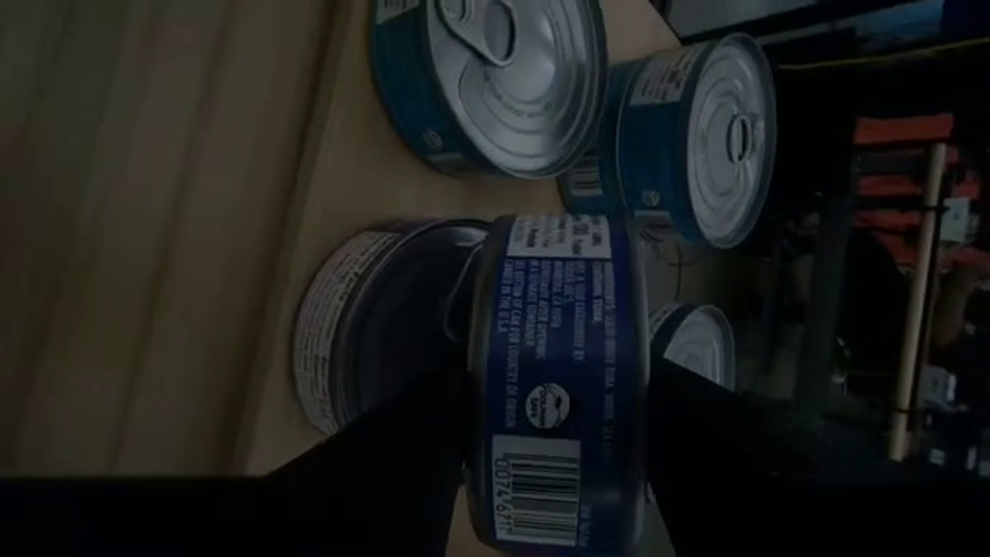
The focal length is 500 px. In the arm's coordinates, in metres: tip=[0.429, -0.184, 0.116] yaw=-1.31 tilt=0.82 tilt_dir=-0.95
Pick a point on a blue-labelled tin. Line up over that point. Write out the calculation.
Blue-labelled tin: pixel (553, 334)
Going straight down, the gripper lands at: (423, 336)
Error right in the image ≈ -0.015 m (measured in the arm's xy plane; from this camera angle, the point appears right of the landing spot)
Error up in the image ≈ 0.011 m
Image right, in the arm's axes = (cos(yaw), sin(yaw)) = (cos(-1.31), sin(-1.31)) = (0.258, -0.966)
Image up, in the arm's axes = (-sin(yaw), cos(yaw)) = (0.966, 0.258)
Move = error right * image right + error up * image up = -0.015 * (0.258, -0.966) + 0.011 * (0.966, 0.258) = (0.007, 0.017) m
New position = tip + move = (0.429, -0.184) + (0.007, 0.017) = (0.436, -0.167) m
Distance to move = sqrt(0.007^2 + 0.017^2) = 0.018 m
Lined up to begin with (within 0.02 m)? 0.018 < 0.02, so yes
